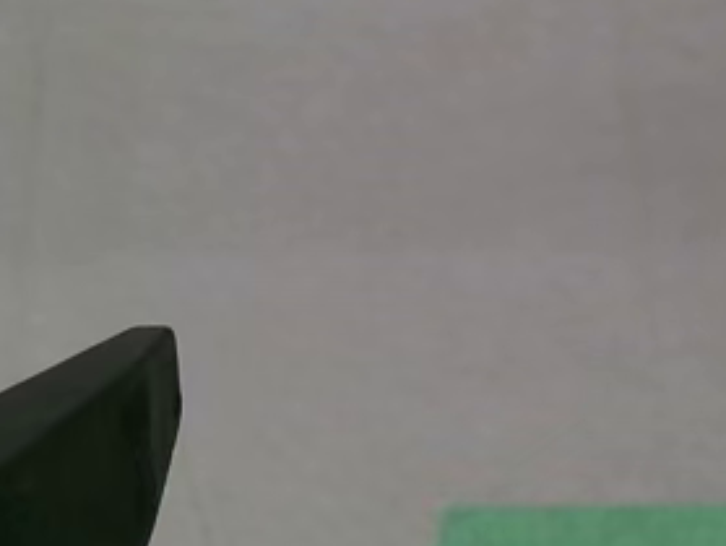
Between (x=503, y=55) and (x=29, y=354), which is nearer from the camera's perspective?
(x=29, y=354)

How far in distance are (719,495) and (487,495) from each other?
2.45 inches

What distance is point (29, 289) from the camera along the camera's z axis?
28.5 cm

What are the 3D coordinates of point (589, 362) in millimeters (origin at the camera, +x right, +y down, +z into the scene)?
(62, 25, 279)

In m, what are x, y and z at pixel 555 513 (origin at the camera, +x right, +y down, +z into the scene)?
(0.051, 0.063, 0.269)

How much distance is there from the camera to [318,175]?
29.3 centimetres

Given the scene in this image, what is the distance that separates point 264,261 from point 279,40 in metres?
0.068

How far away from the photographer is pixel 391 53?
0.303m

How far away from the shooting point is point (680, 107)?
29.9cm

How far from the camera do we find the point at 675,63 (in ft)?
0.993

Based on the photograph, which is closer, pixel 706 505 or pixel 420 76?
pixel 706 505

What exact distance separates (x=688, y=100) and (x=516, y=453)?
0.388 ft

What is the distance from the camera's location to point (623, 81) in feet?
0.988

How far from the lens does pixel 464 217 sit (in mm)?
290

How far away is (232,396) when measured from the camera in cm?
27.7

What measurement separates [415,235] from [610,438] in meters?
0.077

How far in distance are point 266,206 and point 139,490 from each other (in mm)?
197

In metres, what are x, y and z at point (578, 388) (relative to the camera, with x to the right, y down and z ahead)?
(0.059, 0.031, 0.277)

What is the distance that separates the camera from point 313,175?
293 mm

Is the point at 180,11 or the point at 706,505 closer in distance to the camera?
the point at 706,505

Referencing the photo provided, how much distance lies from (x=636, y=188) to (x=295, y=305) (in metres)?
0.104
